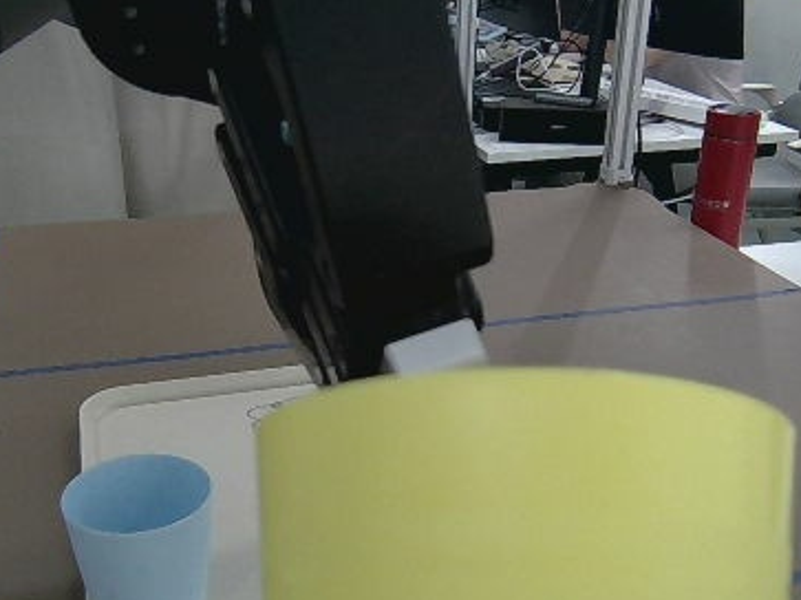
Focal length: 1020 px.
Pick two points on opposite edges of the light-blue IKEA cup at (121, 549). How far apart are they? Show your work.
Physical size ~ 6.7 cm
Edge pixels: (73, 549), (208, 549)
Size in pixels = 208 - 73 = 135 px
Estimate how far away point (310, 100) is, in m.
0.170
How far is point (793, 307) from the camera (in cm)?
98.7
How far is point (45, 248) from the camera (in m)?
1.118
